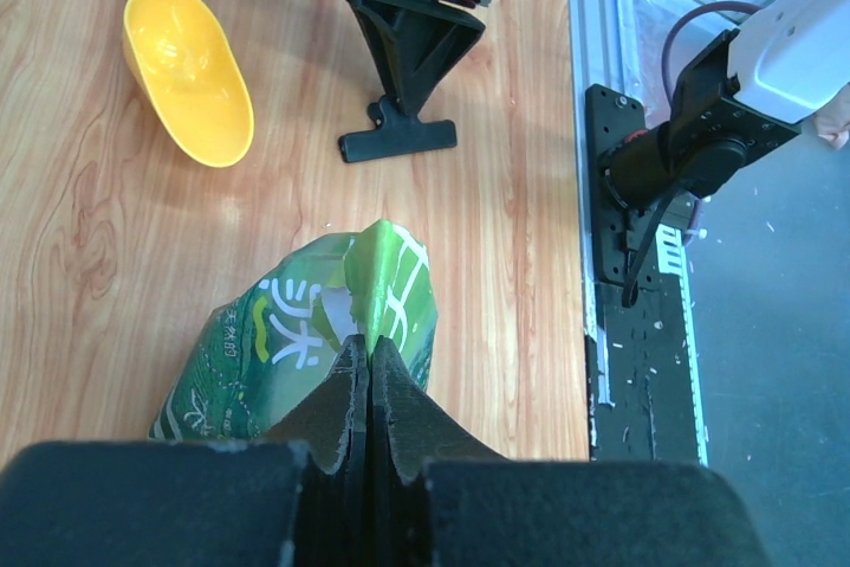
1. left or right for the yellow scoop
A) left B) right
A
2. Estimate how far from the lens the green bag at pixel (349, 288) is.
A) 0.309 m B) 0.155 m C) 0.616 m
B
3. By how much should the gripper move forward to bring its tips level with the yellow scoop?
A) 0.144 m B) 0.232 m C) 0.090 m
B
